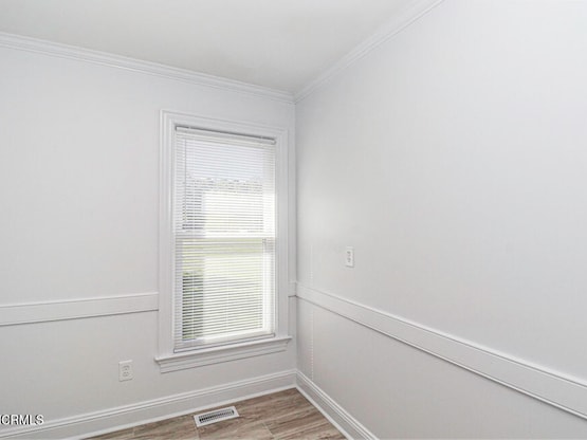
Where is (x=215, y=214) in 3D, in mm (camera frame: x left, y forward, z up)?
(623, 2491, 46)

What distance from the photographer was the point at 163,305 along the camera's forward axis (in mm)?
2269

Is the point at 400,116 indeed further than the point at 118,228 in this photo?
No

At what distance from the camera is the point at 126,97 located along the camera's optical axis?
7.24 ft

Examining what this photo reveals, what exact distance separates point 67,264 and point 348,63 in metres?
2.28

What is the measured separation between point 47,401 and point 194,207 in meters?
1.54

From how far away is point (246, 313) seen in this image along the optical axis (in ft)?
8.58

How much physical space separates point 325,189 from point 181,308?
141 cm

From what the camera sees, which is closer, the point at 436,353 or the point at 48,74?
the point at 436,353

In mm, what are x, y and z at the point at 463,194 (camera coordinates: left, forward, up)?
(-747, 1399, 114)

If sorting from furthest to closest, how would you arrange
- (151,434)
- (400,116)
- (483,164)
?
(151,434), (400,116), (483,164)

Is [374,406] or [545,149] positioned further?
[374,406]

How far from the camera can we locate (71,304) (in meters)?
2.02

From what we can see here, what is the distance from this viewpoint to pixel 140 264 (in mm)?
2220

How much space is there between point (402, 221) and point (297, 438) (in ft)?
5.15

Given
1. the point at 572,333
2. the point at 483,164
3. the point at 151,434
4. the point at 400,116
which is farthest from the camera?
the point at 151,434

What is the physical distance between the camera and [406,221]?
168 centimetres

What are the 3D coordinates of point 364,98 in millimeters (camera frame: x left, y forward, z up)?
(-447, 2003, 766)

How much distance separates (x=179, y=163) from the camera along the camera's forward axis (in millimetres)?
2376

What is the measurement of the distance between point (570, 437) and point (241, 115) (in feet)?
8.42

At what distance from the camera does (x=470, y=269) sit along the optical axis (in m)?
1.37

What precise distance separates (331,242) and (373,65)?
1.18 metres

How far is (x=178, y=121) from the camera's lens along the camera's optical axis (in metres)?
2.35
